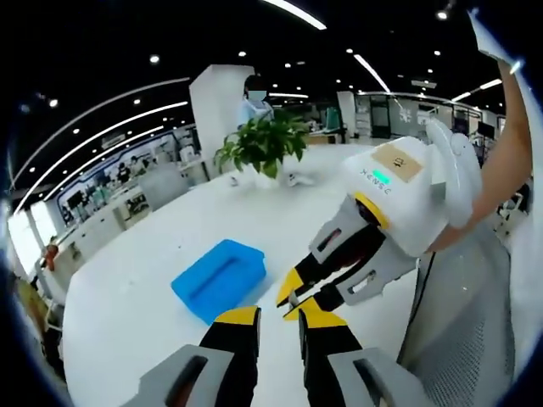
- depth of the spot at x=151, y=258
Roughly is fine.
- About 46 centimetres.
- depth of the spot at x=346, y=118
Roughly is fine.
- About 517 centimetres.
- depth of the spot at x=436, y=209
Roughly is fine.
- About 7 centimetres.
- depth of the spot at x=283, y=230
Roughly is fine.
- About 48 centimetres.
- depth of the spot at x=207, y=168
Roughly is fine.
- About 343 centimetres.
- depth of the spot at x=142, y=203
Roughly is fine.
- About 325 centimetres.
